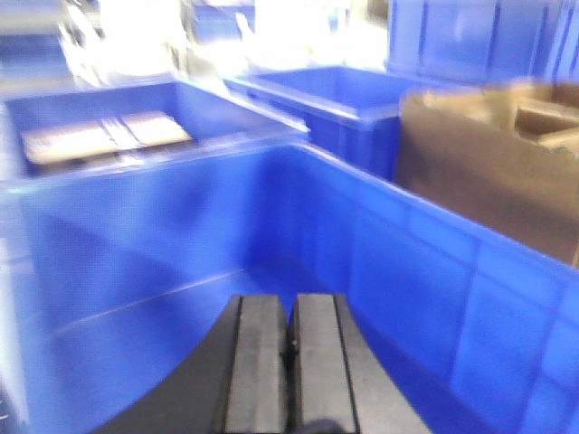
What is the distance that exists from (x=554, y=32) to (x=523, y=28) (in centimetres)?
5.5

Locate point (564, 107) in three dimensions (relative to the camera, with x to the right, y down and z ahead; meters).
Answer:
(0.463, -0.145, 0.720)

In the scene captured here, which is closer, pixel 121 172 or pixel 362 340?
pixel 362 340

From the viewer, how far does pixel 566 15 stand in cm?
80.8

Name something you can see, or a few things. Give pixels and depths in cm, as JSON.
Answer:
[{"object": "deep blue bin", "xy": [434, 270], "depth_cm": 37.9}, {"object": "brown cardboard box", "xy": [498, 153], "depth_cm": 50.6}]

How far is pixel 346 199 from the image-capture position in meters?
0.468

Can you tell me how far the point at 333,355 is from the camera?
0.090m

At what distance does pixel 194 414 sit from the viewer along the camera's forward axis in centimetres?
7.1

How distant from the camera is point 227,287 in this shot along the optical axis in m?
0.533

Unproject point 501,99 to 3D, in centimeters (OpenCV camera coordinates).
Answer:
(34.3, -14.9, 68.5)

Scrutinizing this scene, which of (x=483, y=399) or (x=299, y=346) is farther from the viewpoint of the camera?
(x=483, y=399)

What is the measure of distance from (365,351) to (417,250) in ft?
1.043

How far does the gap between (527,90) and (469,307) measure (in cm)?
52.6

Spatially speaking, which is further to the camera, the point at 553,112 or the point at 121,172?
the point at 553,112

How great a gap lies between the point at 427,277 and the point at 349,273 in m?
0.110

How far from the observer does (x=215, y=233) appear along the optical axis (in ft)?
1.714

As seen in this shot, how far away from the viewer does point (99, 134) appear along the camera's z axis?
840 mm

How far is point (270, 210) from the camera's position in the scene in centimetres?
55.5
